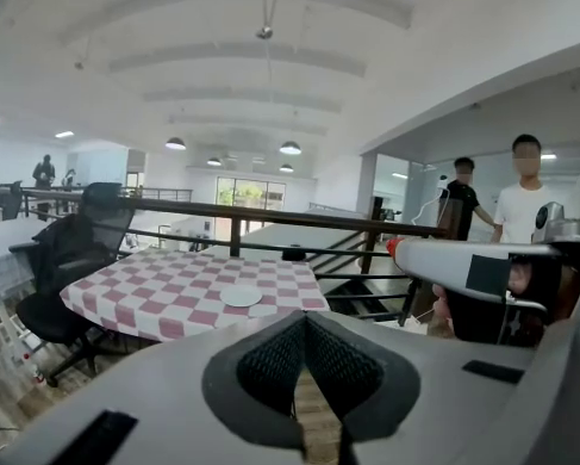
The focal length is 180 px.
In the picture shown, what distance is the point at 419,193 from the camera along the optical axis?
3.653 m

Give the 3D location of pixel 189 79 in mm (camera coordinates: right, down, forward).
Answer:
(-2308, -3387, 2988)

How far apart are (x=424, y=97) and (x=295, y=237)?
2343 mm

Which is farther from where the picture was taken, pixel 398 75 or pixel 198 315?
pixel 398 75

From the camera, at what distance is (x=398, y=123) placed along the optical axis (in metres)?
1.878

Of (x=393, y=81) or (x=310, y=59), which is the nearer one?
(x=393, y=81)

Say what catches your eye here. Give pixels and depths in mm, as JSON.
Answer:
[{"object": "plate", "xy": [242, 296], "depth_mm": 640}]

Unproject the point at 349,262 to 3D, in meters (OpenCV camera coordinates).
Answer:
(0.934, 0.486, 2.728)

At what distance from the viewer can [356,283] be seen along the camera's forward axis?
8.407 feet

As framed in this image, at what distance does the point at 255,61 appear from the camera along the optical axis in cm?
255.4

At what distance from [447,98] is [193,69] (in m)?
4.390

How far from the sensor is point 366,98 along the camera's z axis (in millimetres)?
2700

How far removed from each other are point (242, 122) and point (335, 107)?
2695 millimetres

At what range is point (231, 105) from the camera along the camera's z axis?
406.6 cm

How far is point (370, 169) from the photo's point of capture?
343.9 cm

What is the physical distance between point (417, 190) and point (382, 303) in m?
3.247

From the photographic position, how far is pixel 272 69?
277.3 cm

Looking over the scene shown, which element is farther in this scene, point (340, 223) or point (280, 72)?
point (280, 72)
